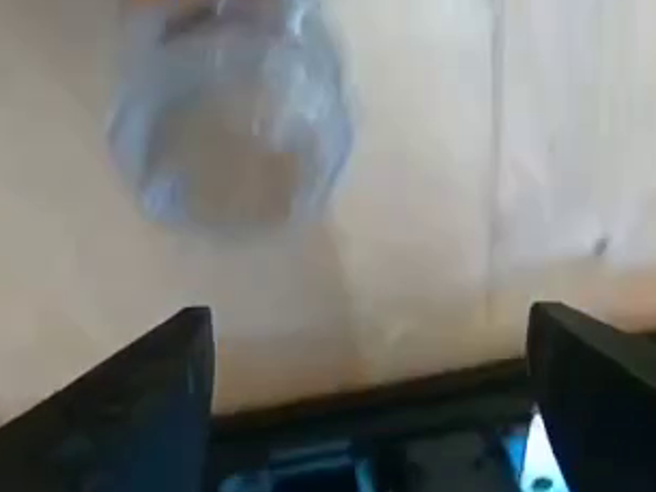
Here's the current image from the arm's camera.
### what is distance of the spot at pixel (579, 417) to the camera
0.093 meters.

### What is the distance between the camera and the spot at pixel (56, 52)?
0.150 meters.

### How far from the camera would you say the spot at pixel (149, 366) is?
0.082 meters.

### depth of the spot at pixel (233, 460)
0.262 meters.

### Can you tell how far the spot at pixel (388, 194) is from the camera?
0.196 meters.

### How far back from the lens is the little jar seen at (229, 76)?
0.111 meters.

